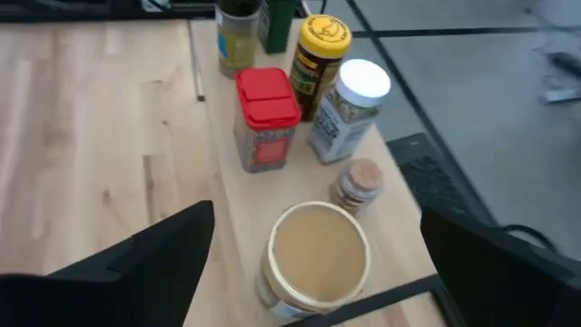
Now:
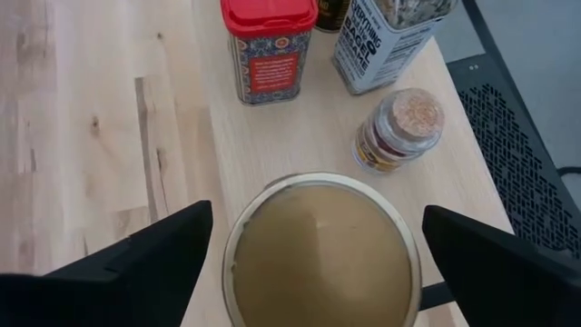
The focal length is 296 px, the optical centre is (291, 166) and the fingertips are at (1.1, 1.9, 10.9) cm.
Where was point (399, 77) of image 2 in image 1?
[354, 152]
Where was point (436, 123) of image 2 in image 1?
[379, 178]
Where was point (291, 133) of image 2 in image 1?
[282, 191]
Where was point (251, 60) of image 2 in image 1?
[258, 143]
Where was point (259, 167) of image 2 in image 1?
[261, 218]
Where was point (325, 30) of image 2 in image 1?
[301, 121]
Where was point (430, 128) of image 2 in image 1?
[376, 182]
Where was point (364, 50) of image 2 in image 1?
[329, 135]
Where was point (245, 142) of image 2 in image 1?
[249, 199]
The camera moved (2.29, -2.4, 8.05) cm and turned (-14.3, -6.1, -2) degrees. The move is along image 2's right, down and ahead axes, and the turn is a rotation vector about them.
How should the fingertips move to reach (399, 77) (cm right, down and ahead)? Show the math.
Match in image 1: (354, 152)
Lens distortion: small
Corrected for the turn = (354, 152) rotated by (14.3, 6.1, 2) degrees = (393, 77)
Disparity in x = 393 − 399 = -6 px, too small to triangulate
Depth by eye ≈ 23.5 cm
Right of the camera = (x − centre x) × depth ÷ focal length = (399 − 291) × 23.5 ÷ 296 = 8.6 cm
Down from the camera = (y − centre y) × depth ÷ focal length = (77 − 166) × 23.5 ÷ 296 = -7.1 cm
Offset = (right, down, depth) − fingertips = (8.6, -7.1, 23.5) − (1.1, 1.9, 10.9) = (7.5, -9.0, 12.6) cm
Is that point where the fingertips would close? no
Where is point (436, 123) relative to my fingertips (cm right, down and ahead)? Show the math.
Match in image 1: (379, 178)
Lens distortion: small, but the shift is too small to rely on once the turn is undone
Depth by eye ≈ 16.0 cm
Right of the camera = (x − centre x) × depth ÷ focal length = (436 − 291) × 16.0 ÷ 296 = 7.8 cm
Down from the camera = (y − centre y) × depth ÷ focal length = (123 − 166) × 16.0 ÷ 296 = -2.3 cm
Offset = (right, down, depth) − fingertips = (7.8, -2.3, 16.0) − (1.1, 1.9, 10.9) = (6.7, -4.2, 5.1) cm
Is that point where the fingertips would close? no
